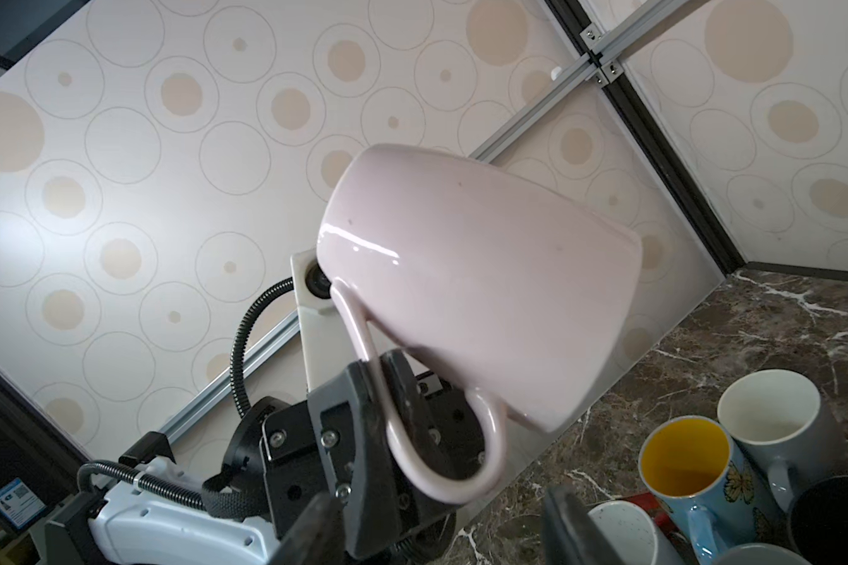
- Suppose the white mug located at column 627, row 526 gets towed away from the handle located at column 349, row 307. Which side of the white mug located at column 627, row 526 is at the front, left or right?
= right
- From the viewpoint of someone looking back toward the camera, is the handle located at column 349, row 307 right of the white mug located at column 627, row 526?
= yes
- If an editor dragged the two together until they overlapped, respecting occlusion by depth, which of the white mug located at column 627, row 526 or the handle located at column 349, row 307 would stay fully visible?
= the handle
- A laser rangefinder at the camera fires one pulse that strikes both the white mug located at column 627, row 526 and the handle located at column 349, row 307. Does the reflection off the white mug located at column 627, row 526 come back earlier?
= no
